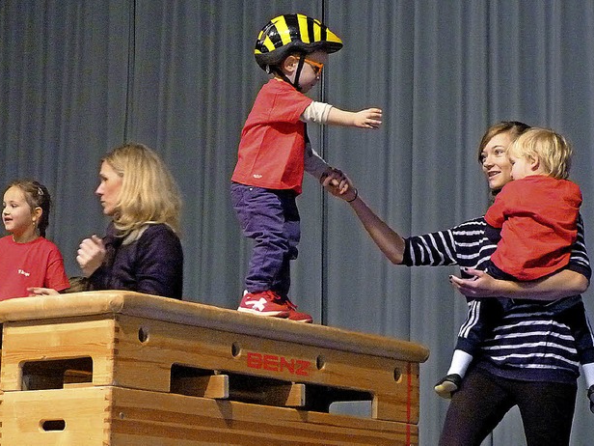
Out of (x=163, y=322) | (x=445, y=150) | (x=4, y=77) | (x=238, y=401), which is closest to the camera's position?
(x=163, y=322)

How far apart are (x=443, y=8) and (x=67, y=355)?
4.01m

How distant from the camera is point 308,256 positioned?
7.85 meters

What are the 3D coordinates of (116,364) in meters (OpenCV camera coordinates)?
(-0.38, 0.29, 3.66)

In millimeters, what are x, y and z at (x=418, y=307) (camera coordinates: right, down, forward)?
(501, 347, 7224)

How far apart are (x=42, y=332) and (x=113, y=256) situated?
724mm

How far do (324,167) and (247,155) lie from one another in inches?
12.9

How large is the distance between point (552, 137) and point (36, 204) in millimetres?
2555

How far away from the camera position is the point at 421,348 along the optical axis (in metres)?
4.99

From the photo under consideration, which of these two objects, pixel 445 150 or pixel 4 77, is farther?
pixel 4 77

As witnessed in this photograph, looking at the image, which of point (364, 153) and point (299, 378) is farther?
point (364, 153)

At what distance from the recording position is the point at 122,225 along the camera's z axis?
4.66 metres

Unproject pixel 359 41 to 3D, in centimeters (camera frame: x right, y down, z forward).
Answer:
(28, -81, 784)

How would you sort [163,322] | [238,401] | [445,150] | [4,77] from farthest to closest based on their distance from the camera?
[4,77]
[445,150]
[238,401]
[163,322]

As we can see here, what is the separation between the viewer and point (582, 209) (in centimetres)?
669

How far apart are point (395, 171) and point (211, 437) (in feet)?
11.9

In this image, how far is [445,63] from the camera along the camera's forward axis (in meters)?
7.37

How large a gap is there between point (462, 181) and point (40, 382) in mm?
3403

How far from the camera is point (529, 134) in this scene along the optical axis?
460 cm

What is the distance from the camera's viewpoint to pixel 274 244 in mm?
4763

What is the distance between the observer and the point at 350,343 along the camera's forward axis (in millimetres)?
4621

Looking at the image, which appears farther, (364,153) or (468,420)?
(364,153)

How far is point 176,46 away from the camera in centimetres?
897
